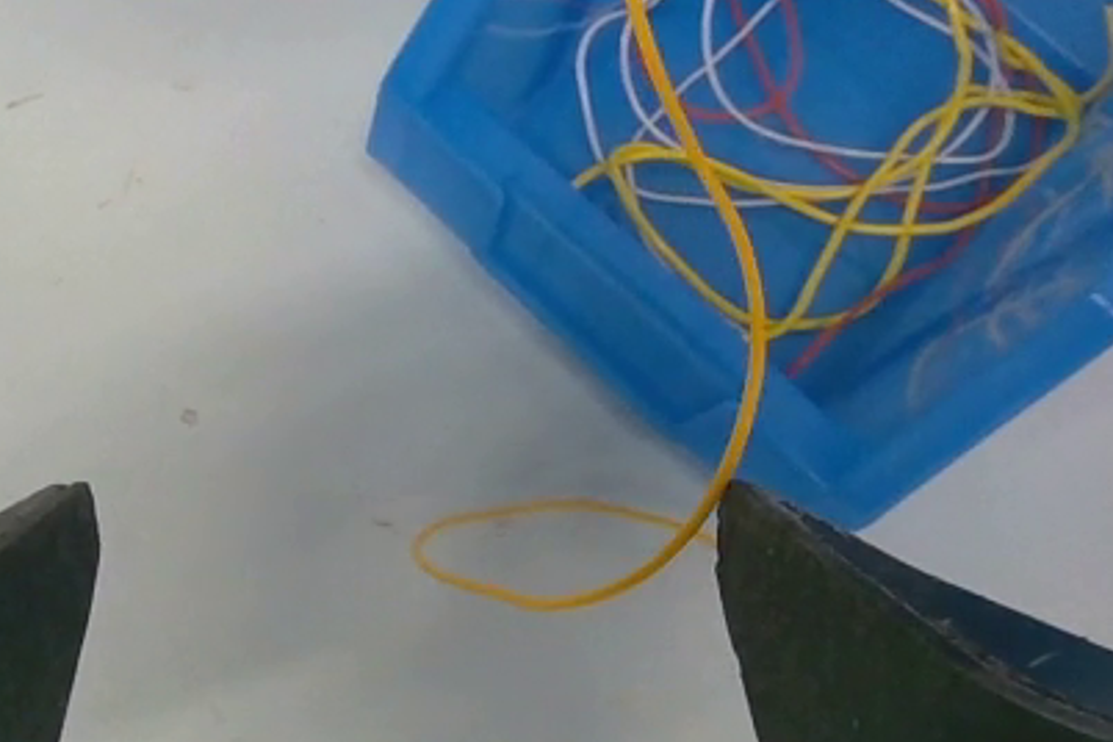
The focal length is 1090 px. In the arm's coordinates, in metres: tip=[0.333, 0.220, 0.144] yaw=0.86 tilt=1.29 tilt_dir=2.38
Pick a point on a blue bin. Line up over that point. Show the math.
Blue bin: pixel (566, 256)
Going straight down, the gripper lands at: (315, 654)
Error right in the picture ~ 0.052 m
Error up in the picture ~ 0.085 m
Picture right, in the arm's axes = (cos(yaw), sin(yaw)) = (cos(0.86), sin(0.86)) = (0.652, 0.758)
Picture up, in the arm's axes = (-sin(yaw), cos(yaw)) = (-0.758, 0.652)
Move = error right * picture right + error up * picture up = 0.052 * (0.652, 0.758) + 0.085 * (-0.758, 0.652) = (-0.031, 0.095) m
Target = tip + move = (0.333, 0.220) + (-0.031, 0.095) = (0.302, 0.315) m
Length of the move = sqrt((-0.031)**2 + 0.095**2) = 0.100 m
Lined up before moving (within 0.02 m)? 0.100 >= 0.02, so no
